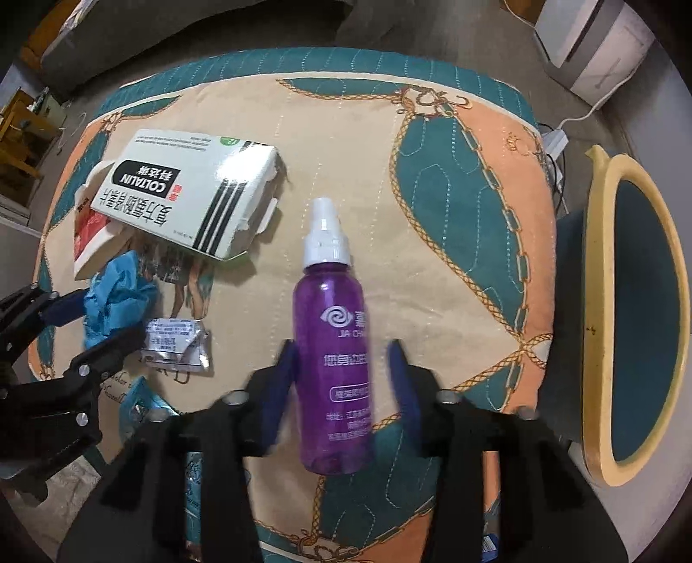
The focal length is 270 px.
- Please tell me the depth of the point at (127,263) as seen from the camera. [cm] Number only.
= 11.8
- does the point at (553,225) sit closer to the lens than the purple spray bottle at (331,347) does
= No.
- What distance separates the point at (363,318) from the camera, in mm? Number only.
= 112
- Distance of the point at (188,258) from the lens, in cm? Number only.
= 14.4
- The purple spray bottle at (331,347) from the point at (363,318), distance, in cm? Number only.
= 2.0
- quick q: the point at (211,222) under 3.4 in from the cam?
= No.
